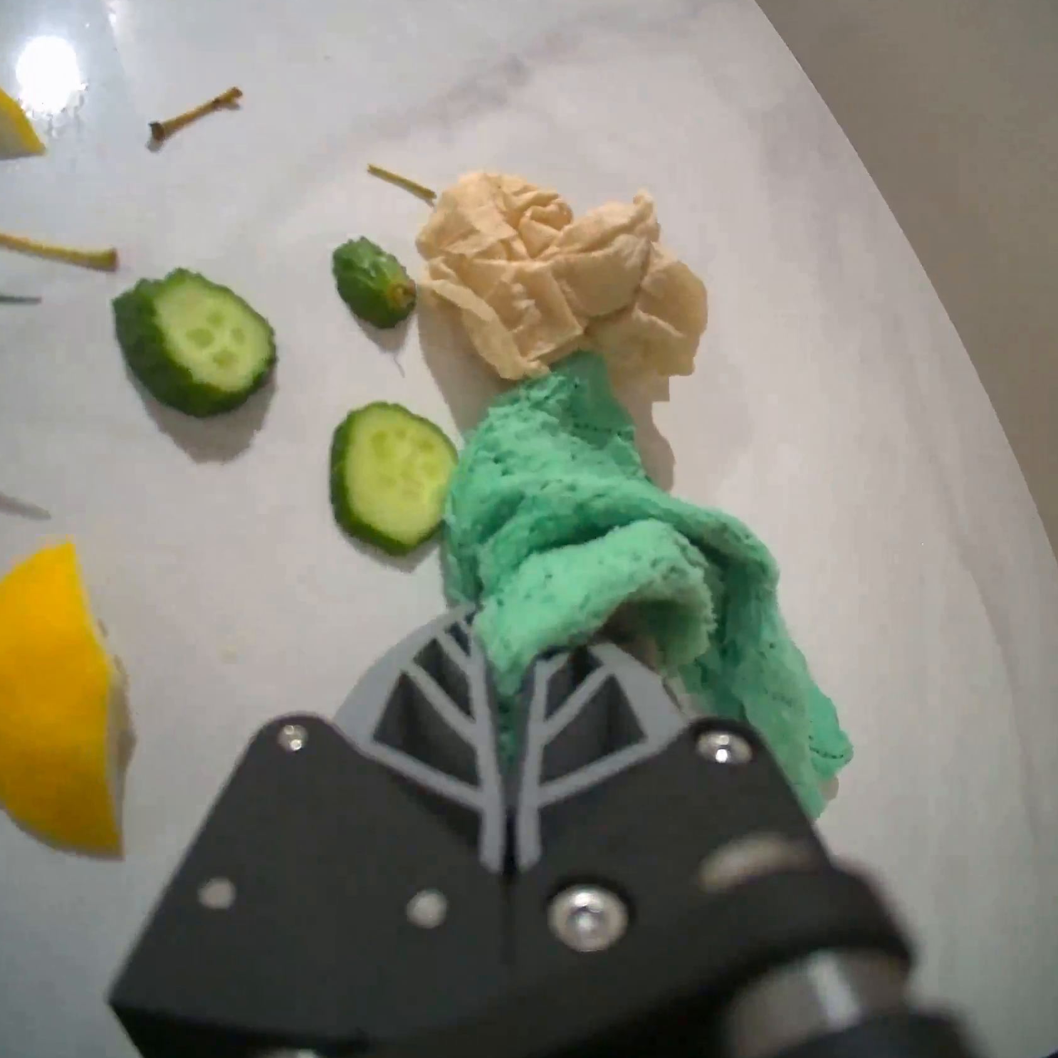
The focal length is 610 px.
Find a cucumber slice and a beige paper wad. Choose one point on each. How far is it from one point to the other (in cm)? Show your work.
Cucumber slice: pixel (392, 475), depth ≈ 12.1 cm
Beige paper wad: pixel (558, 284), depth ≈ 13.9 cm
Gap in the image plane ≈ 5.5 cm
Depth gap = 13.9 - 12.1 = 1.8 cm
Straight-line distance = √(gap in the image plane² + depth gap²) = √(5.5² + 1.8²) = 5.8 cm
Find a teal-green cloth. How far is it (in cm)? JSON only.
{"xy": [585, 527], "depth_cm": 11.4}
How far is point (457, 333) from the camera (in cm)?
15.0
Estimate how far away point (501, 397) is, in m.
0.141
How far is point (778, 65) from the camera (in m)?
0.546
